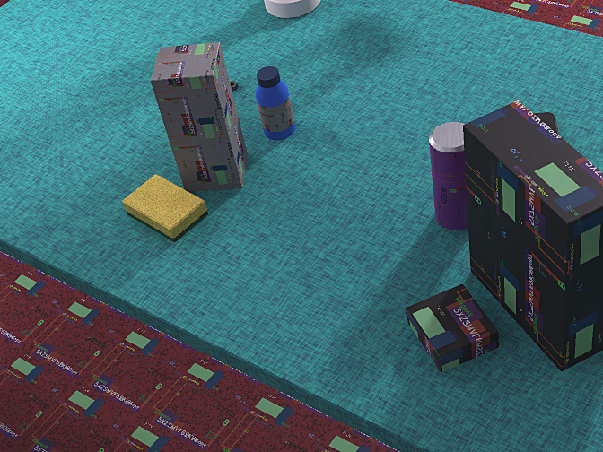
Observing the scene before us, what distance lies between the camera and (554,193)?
97.3cm

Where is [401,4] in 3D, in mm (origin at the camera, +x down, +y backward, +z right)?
(-345, -1624, 156)

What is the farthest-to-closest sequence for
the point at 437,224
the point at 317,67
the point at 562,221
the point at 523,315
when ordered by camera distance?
1. the point at 317,67
2. the point at 437,224
3. the point at 523,315
4. the point at 562,221

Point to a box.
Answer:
[544, 232]

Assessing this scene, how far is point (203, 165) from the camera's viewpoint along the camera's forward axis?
1353 millimetres

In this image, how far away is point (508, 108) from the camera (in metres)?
1.068

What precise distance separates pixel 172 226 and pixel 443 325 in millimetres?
380

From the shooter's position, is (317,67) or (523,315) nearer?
(523,315)

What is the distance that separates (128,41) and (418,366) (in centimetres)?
80.6

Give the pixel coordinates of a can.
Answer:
(449, 176)

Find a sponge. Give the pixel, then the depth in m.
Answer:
[165,207], 1.336 m

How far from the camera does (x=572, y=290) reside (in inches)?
39.88

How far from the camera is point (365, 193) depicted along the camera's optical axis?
133.7 cm

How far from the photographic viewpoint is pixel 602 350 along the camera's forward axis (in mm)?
1111

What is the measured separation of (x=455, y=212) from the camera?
1.240 m

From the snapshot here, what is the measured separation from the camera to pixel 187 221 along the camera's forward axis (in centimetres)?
132.6

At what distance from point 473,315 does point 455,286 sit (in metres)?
0.076

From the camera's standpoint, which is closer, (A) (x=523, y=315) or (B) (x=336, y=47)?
(A) (x=523, y=315)

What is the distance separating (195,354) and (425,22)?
81.8cm

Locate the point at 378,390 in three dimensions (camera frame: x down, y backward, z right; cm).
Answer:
(17.7, -111.8, 8.2)
